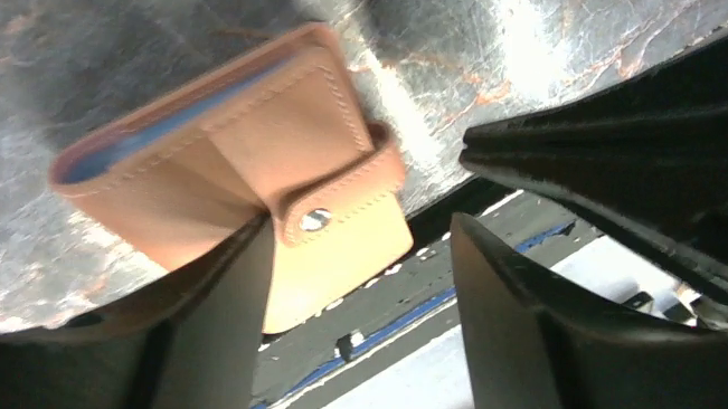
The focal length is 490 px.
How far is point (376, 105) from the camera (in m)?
0.16
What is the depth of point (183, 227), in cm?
13.0
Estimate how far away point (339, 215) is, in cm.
15.3
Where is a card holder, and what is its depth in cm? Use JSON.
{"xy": [256, 143], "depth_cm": 12.3}
